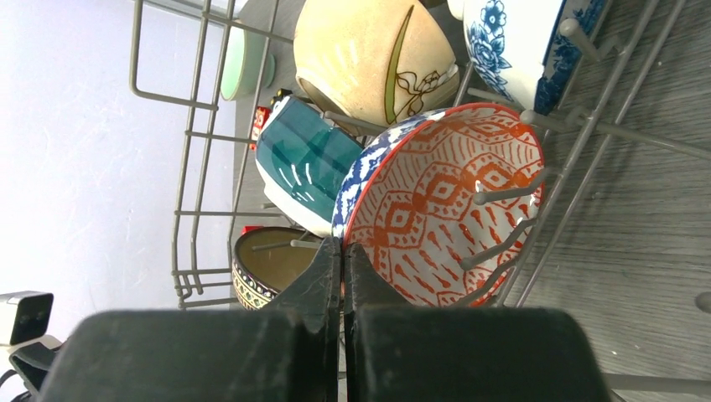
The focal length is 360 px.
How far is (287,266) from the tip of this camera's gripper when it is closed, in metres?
0.177

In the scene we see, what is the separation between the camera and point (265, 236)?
317 millimetres

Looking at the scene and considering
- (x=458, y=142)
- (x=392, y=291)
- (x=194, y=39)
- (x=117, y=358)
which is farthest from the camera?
(x=194, y=39)

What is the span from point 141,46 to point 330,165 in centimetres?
68.9

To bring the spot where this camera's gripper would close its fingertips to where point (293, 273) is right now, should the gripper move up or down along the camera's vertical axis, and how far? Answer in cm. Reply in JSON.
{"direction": "down", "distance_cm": 4.0}

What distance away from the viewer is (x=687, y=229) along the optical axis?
171 millimetres

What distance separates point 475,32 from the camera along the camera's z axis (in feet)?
0.467

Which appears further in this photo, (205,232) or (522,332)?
(205,232)

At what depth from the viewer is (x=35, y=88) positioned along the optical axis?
1.982 feet

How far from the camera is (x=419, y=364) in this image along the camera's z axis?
0.031 meters

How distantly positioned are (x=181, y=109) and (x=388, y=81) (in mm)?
667

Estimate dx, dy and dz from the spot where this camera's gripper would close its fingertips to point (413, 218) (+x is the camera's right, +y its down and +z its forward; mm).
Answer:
(35, -12, 37)

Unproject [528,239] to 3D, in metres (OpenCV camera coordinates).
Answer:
(0.096, 0.018, 0.194)

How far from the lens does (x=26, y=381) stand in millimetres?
276

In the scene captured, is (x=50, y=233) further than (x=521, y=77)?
Yes

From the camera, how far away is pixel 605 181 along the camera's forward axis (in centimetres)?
19.9

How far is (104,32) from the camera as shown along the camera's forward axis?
66.1 cm

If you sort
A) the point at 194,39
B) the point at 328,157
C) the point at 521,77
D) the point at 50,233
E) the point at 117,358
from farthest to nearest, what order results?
1. the point at 194,39
2. the point at 50,233
3. the point at 328,157
4. the point at 521,77
5. the point at 117,358

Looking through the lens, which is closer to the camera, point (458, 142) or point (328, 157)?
point (458, 142)

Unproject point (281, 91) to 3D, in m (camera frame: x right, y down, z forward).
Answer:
(-0.098, -0.160, 0.508)

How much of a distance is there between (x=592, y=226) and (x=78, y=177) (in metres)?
0.762

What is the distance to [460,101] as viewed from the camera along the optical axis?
233 mm

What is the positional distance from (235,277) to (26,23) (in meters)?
0.664

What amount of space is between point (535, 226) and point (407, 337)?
185 millimetres

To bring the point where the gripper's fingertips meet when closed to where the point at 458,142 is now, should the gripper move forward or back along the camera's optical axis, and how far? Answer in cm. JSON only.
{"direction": "forward", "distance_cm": 2.7}

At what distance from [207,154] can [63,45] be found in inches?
19.42

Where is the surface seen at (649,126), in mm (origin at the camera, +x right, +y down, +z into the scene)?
(153, -41, 184)
